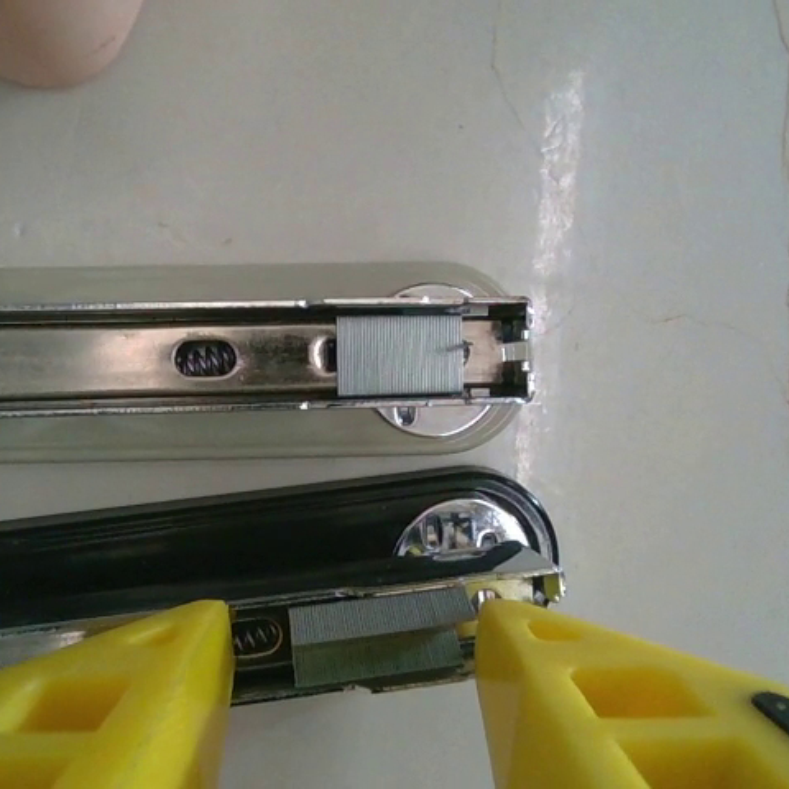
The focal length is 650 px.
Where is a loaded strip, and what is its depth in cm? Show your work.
Pixel: (403, 350)
Edges: (337, 356), (465, 354)
Apparent size = sqrt((465 - 337)^2 + (356 - 354)^2) = 128 px
Physical size ≈ 1.9 cm
Distance = focal length * physical size / apparent size = 650 * 1.9 / 128 = 9.6 cm
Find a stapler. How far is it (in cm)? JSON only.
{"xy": [147, 350], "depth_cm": 9.3}
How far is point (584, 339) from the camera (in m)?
0.13
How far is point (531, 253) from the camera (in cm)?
13.1
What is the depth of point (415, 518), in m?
0.12
